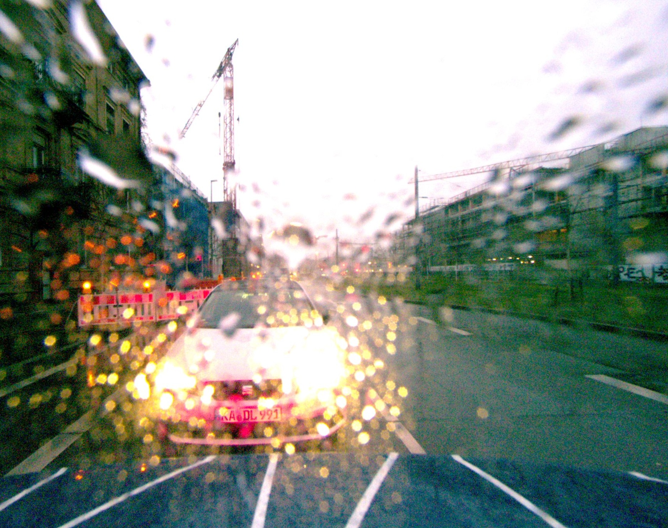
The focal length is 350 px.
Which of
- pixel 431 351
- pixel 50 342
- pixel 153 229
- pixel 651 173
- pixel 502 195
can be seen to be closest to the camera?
pixel 431 351

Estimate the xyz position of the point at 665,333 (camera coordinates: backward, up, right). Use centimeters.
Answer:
(-923, -158, 724)

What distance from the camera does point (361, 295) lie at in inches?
800

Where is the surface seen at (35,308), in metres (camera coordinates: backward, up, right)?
(-12.35, -1.80, -12.11)

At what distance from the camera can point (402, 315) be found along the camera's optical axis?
41.5 ft

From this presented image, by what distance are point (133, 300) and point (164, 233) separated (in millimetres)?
14416

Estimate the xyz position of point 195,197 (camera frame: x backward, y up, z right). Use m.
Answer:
(-31.66, 6.30, -13.29)

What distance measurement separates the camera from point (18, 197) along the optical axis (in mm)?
10836

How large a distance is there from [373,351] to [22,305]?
1251 cm

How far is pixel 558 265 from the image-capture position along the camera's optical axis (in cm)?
5752

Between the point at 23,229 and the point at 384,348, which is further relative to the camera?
the point at 23,229

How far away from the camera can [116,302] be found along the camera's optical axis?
31.2ft

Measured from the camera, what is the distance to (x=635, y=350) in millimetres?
7760

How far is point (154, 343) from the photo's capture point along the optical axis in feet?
33.0

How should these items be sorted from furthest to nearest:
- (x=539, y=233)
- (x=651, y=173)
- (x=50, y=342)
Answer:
(x=539, y=233) > (x=651, y=173) > (x=50, y=342)

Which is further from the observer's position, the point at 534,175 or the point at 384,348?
the point at 534,175

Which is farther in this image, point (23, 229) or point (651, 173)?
point (651, 173)

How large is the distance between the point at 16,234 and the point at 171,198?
12620mm

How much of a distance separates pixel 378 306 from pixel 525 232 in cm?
6479

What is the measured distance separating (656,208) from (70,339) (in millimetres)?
63049

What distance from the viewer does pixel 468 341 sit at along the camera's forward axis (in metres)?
8.25

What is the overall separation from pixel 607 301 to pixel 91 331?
22.4 metres

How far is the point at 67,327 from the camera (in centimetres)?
907
